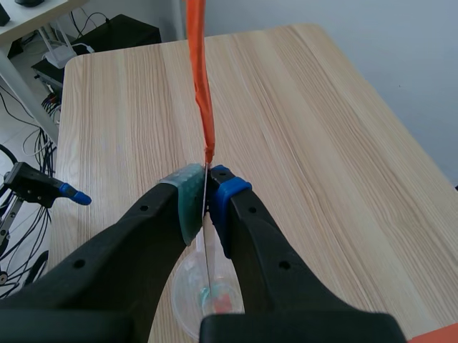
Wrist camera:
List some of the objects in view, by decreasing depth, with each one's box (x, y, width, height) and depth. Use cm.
1. white power adapter: [44, 46, 33, 23], 115.9 cm
2. white desk: [0, 0, 87, 144], 77.9 cm

